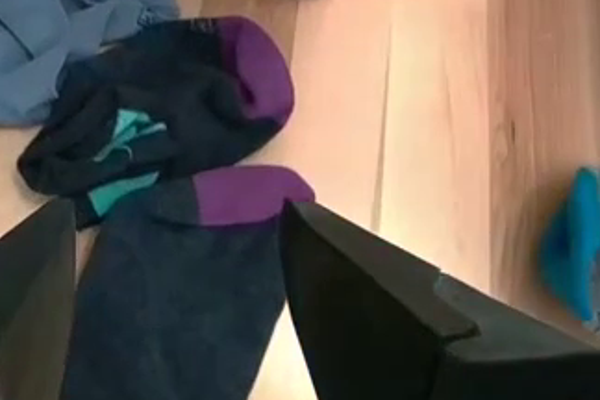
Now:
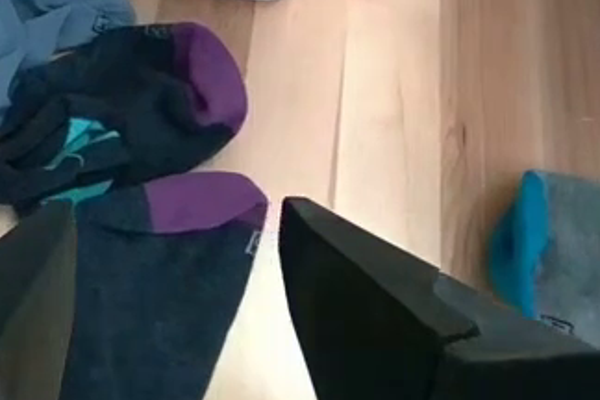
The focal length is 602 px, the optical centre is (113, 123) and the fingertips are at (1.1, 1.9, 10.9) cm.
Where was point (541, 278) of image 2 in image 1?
[597, 276]
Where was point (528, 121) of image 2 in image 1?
[580, 117]
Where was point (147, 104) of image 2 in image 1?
[194, 97]
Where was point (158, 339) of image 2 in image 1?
[206, 331]
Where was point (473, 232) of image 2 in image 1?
[524, 228]
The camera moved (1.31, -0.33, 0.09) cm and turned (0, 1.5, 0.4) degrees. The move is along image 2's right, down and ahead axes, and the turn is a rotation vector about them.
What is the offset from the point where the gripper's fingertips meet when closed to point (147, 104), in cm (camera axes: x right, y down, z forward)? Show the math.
Match in image 1: (194, 97)
Lens distortion: small
Corrected for the turn = (194, 97) rotated by (0, -1.5, -0.4) degrees = (178, 97)
Shift in x = 178 − 147 = 31 px
Pixels from centre = 178 − 113 = 65 px
Depth = (focal length × move right − pixels from centre × move ahead) ÷ shift = (602 × 1.31 − 65 × 0.09) ÷ 31 = (788.62 − 5.85) ÷ 31 = 782.77 ÷ 31 = 25.3 cm
Right of the camera = (x − centre x) × depth ÷ focal length = (147 − 113) × 25.3 ÷ 602 = 1.4 cm
Down from the camera = (y − centre y) × depth ÷ focal length = (104 − 123) × 25.3 ÷ 602 = -0.8 cm
Offset = (right, down, depth) − fingertips = (1.4, -0.8, 25.3) − (1.1, 1.9, 10.9) = (0.3, -2.7, 14.4) cm
Between the fingers? no
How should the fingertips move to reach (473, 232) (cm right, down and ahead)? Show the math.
Match in image 1: (524, 228)
Lens distortion: small, but the shift is too small to rely on once the turn is undone
Depth ≈ 24.5 cm
Right of the camera ≈ 14.8 cm
Down from the camera ≈ 4.5 cm
Offset = (right, down, depth) − fingertips = (14.8, 4.5, 24.5) − (1.1, 1.9, 10.9) = (13.7, 2.6, 13.6) cm
Between the fingers? no
